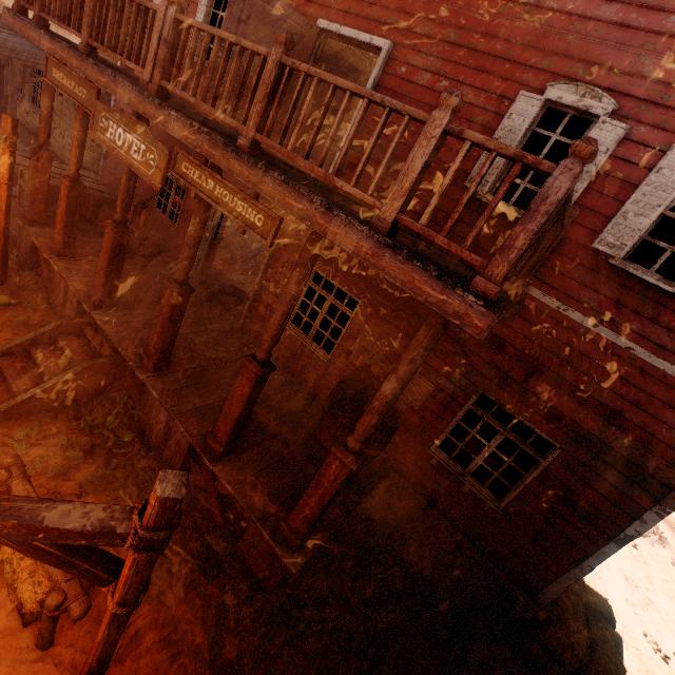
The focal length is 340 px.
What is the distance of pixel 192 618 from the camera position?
4098 millimetres

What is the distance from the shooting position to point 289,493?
5000mm

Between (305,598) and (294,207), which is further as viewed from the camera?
(305,598)

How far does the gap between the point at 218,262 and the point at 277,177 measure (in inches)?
349

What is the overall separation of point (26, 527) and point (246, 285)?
9.48 metres

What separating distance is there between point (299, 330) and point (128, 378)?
3.36 metres

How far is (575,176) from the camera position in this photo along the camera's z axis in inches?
83.2

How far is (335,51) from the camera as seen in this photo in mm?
8180

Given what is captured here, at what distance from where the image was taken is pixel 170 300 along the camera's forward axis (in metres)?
5.20

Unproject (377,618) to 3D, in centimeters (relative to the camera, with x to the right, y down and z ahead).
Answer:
(58, 414, 498)

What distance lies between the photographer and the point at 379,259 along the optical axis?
2750 millimetres

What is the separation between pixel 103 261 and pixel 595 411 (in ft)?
27.6

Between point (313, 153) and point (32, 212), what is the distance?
23.1 ft

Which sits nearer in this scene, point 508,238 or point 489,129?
point 508,238

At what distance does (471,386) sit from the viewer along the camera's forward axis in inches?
222

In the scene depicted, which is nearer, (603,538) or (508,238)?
(508,238)

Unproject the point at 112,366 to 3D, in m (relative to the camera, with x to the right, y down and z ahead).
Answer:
(-3.83, 0.49, 5.73)

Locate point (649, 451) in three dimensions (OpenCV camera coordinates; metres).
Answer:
(4.16, 1.53, 4.50)

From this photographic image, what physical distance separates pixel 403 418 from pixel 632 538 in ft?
11.6

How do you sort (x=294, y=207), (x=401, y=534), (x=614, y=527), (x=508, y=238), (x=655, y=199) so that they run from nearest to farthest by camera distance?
(x=508, y=238)
(x=294, y=207)
(x=655, y=199)
(x=614, y=527)
(x=401, y=534)

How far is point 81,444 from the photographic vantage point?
17.1 feet

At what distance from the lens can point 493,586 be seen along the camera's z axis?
5.90 meters

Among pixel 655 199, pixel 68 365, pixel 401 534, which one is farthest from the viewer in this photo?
pixel 401 534
